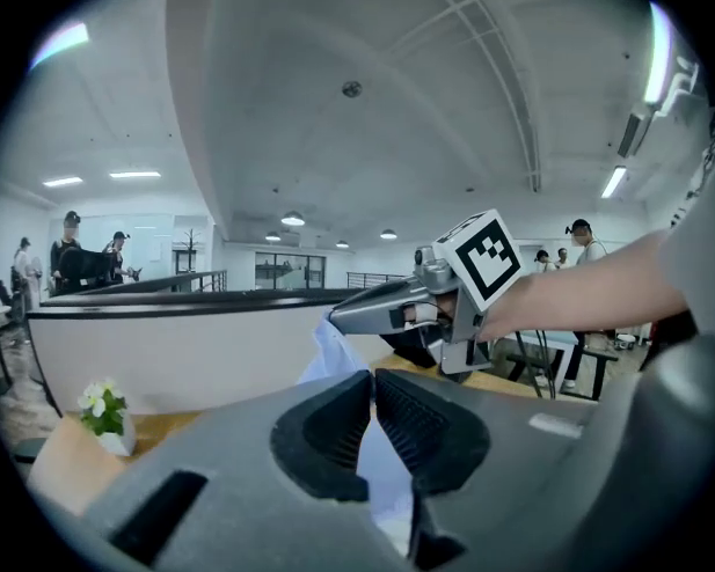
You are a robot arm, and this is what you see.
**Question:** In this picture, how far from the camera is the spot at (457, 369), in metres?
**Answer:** 0.166 m, roughly.

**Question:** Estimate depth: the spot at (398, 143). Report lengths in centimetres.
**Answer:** Roughly 260.4 cm.

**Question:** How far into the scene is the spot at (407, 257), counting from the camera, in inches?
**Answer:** The camera is 233.3 in from the spot at (407, 257).

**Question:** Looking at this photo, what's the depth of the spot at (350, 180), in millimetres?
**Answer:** The depth is 3963 mm.

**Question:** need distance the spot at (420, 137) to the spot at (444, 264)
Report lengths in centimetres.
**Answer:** Approximately 355.4 cm.

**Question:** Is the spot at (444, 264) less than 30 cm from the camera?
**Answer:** yep

